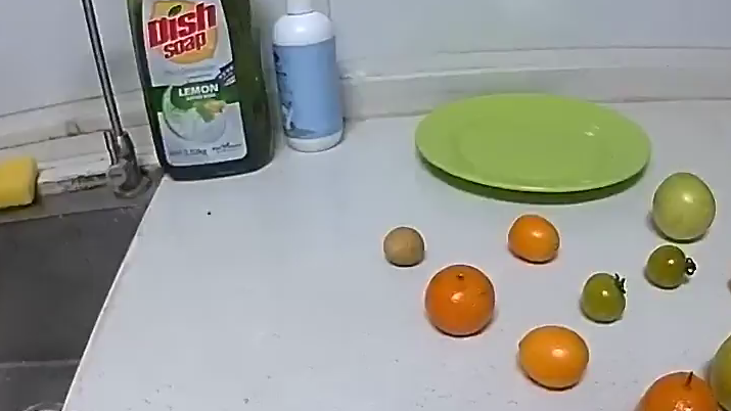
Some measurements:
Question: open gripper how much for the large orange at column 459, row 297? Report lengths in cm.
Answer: 4.0

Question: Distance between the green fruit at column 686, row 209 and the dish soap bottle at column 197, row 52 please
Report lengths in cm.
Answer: 41.2

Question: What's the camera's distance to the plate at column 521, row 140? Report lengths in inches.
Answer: 23.2

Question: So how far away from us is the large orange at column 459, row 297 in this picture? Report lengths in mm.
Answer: 355

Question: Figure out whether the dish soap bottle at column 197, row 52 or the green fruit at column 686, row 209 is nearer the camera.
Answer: green fruit

